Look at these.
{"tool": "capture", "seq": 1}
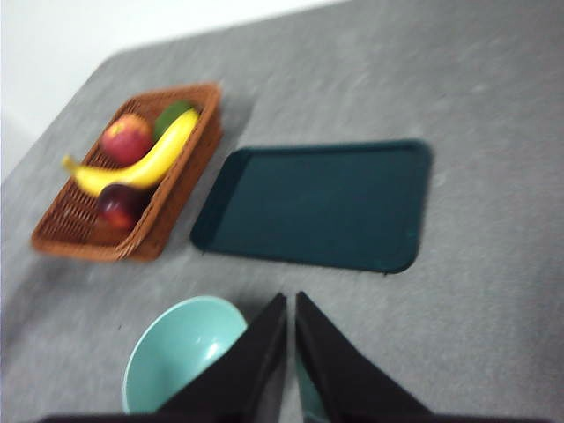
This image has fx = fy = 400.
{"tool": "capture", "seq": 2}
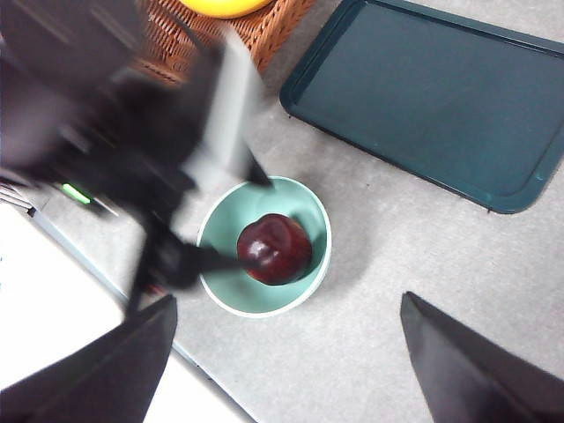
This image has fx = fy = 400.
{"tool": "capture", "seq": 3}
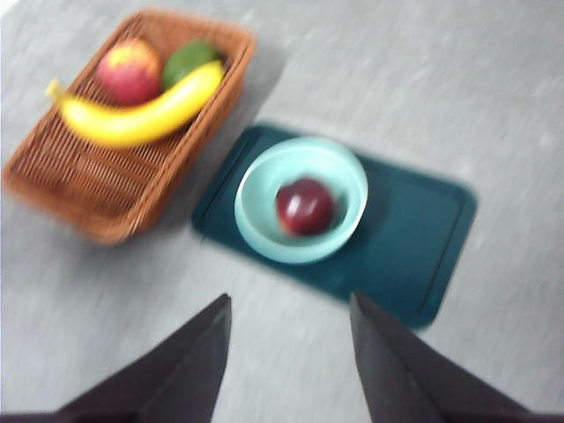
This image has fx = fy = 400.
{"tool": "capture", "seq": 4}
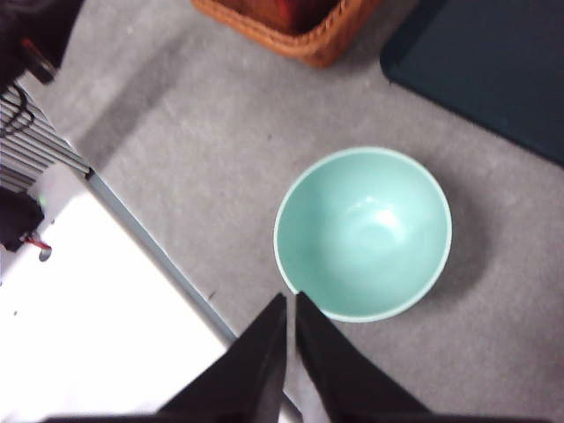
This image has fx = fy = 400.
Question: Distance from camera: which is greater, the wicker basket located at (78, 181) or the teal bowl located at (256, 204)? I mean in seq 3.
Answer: The wicker basket.

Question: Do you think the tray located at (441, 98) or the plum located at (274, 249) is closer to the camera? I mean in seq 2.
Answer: The plum.

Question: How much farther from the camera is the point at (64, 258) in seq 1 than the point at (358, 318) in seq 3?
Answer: 452 mm.

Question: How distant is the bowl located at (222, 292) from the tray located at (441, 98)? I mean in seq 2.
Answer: About 268 mm.

